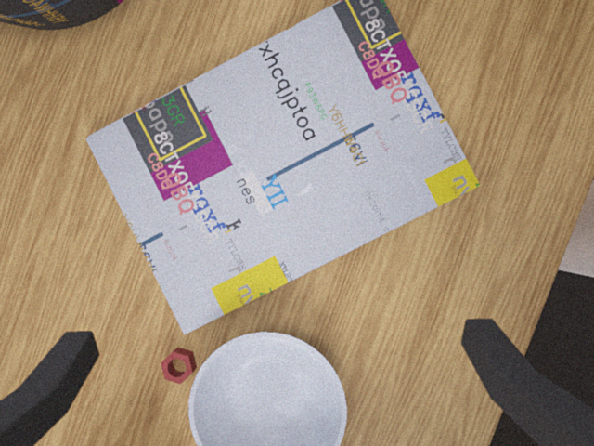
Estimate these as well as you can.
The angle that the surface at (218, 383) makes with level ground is 47°.
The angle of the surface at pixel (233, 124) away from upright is 90°.
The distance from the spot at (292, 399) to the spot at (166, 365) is 8.6 centimeters.
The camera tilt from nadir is 3°.
